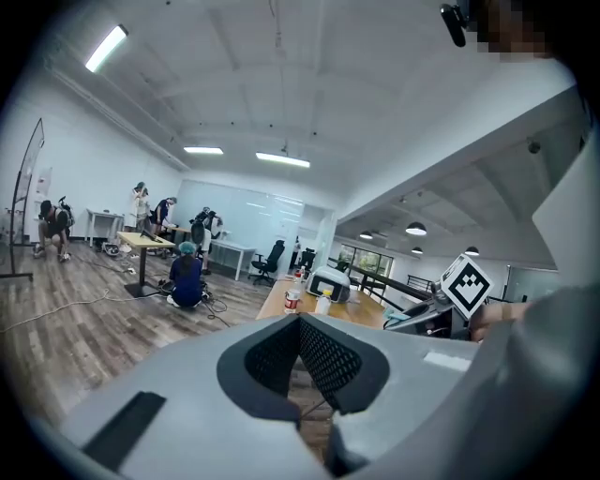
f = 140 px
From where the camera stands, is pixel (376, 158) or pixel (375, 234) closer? pixel (376, 158)
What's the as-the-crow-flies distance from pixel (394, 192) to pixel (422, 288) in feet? roughly 23.5 ft
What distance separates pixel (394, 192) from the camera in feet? roughly 5.6 ft
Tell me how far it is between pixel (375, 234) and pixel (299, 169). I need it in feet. roughly 14.0 ft
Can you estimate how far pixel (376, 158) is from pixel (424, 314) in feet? roughly 9.7 ft
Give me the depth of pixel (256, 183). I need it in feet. roughly 13.3 ft
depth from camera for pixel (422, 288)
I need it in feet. roughly 18.9 ft
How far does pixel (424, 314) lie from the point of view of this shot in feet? roughly 0.6 ft
